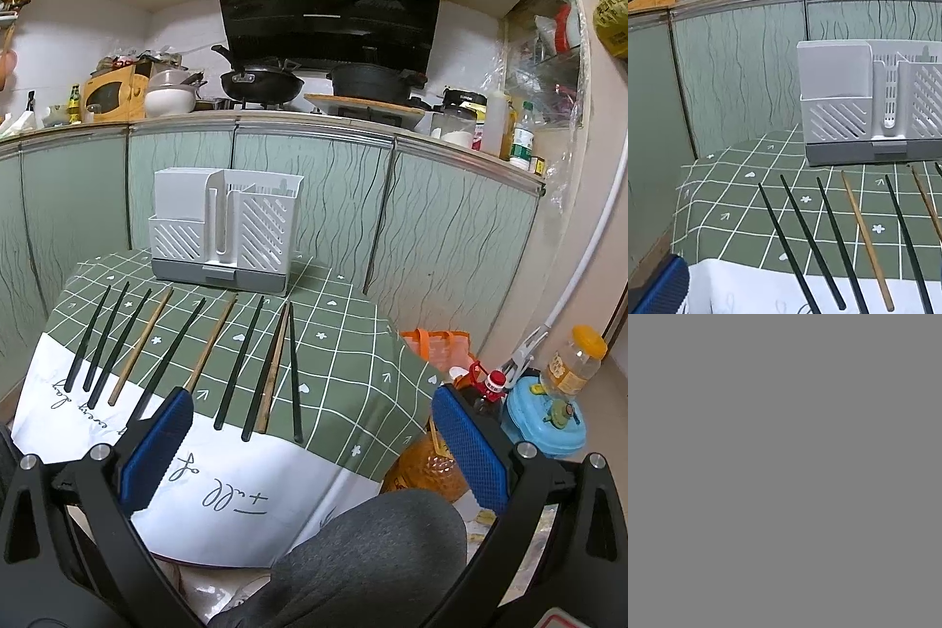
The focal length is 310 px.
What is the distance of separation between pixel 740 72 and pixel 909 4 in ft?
1.762

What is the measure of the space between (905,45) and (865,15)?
358mm

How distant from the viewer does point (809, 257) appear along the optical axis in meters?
0.315

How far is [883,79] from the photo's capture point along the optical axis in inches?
16.25

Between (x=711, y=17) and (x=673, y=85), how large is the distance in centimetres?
26.3

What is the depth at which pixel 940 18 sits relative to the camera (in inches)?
26.94

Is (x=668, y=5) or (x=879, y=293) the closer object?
(x=879, y=293)

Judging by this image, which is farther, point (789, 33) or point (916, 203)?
point (789, 33)

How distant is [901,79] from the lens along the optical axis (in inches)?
16.07

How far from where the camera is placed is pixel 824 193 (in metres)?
0.409

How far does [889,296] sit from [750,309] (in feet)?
0.424

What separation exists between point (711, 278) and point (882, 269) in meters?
0.178

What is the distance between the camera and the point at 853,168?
1.522ft

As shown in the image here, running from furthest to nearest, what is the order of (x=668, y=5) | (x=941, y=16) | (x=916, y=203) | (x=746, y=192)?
(x=668, y=5)
(x=941, y=16)
(x=746, y=192)
(x=916, y=203)

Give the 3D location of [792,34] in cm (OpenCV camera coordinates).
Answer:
(1.5, -34.9, 82.6)

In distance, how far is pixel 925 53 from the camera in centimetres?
45.0

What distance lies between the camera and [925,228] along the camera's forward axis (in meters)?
0.325

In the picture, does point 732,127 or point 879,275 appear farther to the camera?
point 732,127

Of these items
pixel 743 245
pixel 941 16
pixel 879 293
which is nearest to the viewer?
pixel 879 293

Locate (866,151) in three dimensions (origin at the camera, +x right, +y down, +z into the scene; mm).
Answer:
(125, -9, 456)

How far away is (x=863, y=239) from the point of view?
12.74 inches

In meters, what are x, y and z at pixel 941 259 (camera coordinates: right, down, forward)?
(0.164, 0.108, 0.281)

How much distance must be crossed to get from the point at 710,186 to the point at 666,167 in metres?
0.577
